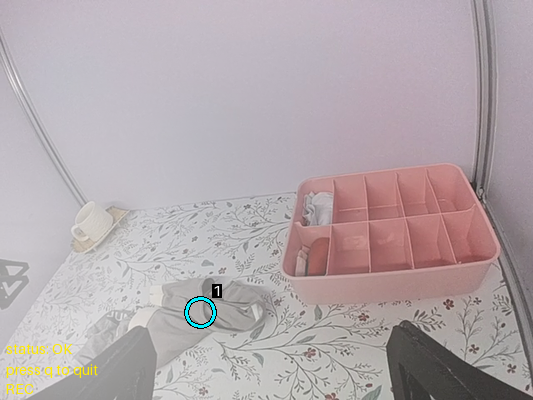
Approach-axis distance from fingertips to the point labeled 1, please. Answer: about 233 mm
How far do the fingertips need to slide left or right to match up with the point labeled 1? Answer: left by 106 mm
